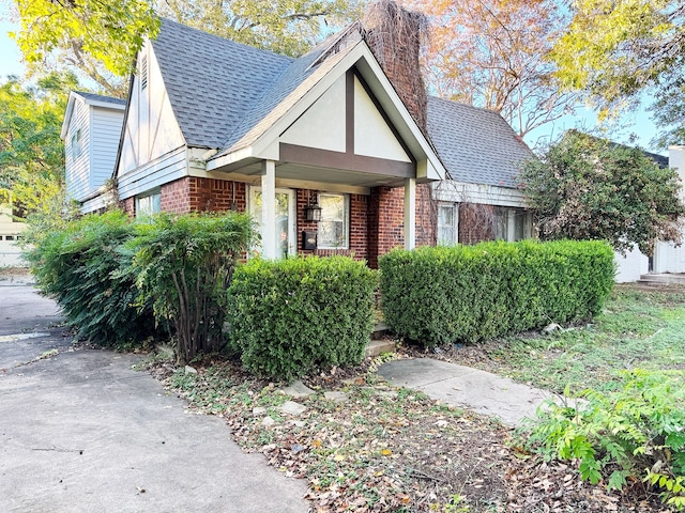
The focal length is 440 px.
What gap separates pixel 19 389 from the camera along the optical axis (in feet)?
15.8

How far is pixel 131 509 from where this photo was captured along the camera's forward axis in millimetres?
2639

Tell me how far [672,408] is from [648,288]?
45.5ft

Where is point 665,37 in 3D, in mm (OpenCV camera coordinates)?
(7633, -5178, 10430)

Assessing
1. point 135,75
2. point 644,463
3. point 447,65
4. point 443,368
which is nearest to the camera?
point 644,463

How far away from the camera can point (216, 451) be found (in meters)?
3.41

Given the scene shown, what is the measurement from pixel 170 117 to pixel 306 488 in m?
7.25

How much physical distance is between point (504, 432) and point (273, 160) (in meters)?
4.71

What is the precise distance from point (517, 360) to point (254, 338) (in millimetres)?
3676

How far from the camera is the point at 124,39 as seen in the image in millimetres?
7379

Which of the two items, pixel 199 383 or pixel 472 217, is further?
pixel 472 217

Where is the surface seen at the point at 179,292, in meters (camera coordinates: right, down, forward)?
(-1.99, 0.44, 5.39)

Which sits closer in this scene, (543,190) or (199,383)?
(199,383)

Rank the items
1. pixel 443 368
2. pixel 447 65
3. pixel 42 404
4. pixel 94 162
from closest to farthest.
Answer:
pixel 42 404
pixel 443 368
pixel 94 162
pixel 447 65

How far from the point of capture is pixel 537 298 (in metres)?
7.37

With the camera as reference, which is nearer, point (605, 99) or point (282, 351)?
point (282, 351)

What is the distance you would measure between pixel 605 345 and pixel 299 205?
588cm

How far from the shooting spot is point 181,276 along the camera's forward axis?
536 cm

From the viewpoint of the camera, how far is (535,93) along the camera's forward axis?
21.2m

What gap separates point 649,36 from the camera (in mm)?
10125

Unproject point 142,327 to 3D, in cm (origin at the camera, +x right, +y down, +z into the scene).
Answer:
(-311, 111, 686)

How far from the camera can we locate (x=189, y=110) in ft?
25.7

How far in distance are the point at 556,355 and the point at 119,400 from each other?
5672 millimetres
